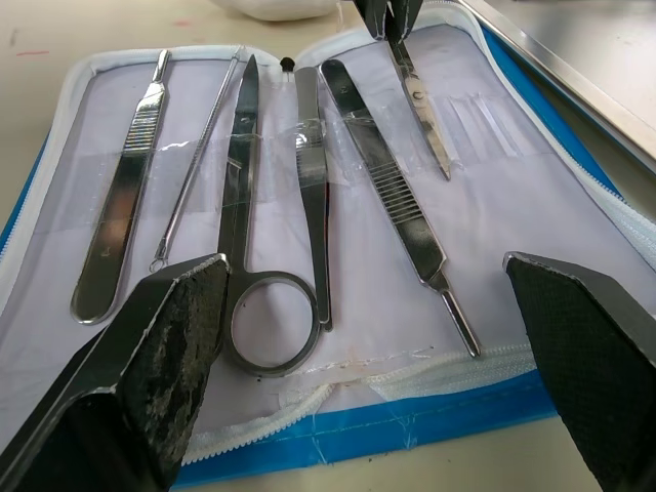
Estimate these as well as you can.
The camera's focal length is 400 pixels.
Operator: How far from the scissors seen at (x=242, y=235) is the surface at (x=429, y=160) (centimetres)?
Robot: 6.4
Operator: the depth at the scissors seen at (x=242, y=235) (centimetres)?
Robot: 11.5
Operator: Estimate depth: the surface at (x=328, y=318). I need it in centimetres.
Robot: 9.8
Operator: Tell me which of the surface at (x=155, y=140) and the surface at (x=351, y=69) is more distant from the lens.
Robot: surface at (x=351, y=69)
